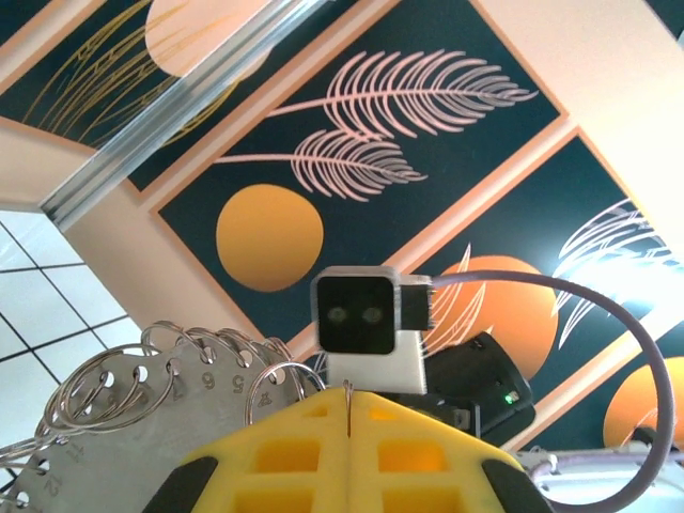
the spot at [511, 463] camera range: 6.3 centimeters.
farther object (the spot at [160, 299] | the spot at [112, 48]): The spot at [160, 299].
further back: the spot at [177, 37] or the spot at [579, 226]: The spot at [579, 226].
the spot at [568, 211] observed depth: 69.0 centimeters.
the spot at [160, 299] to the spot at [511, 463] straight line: 72.9 centimeters.
